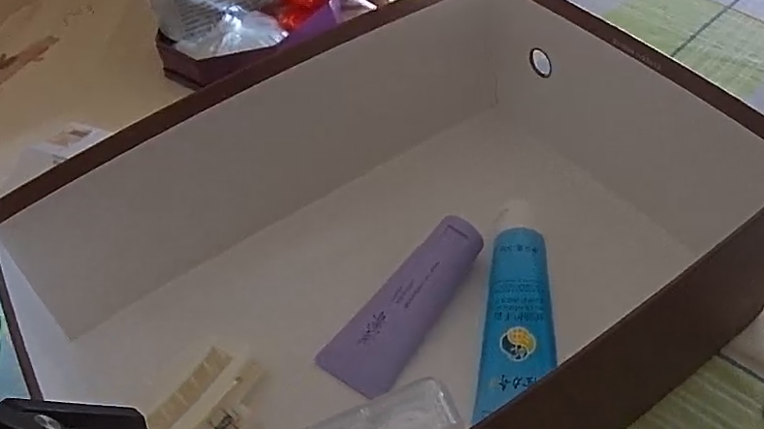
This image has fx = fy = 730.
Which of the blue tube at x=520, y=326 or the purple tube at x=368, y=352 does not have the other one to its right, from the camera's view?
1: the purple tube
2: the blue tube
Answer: 2
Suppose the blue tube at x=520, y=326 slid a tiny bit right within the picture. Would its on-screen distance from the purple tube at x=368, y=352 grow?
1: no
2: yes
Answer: 2
